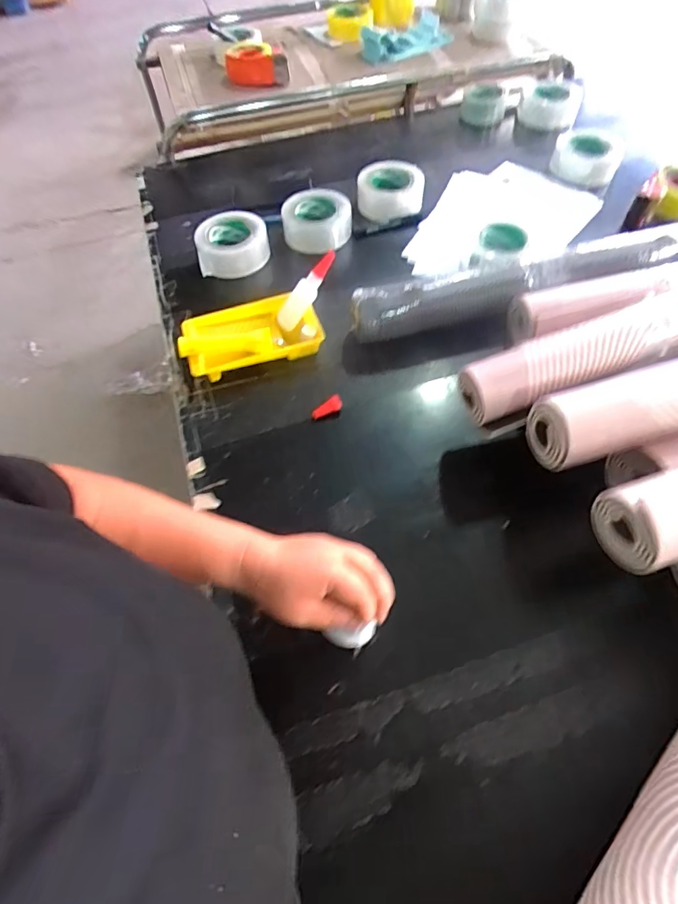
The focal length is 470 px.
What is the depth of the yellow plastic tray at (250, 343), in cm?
72.2
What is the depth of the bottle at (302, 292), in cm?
72.2
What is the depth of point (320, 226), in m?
0.850
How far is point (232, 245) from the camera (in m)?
0.826
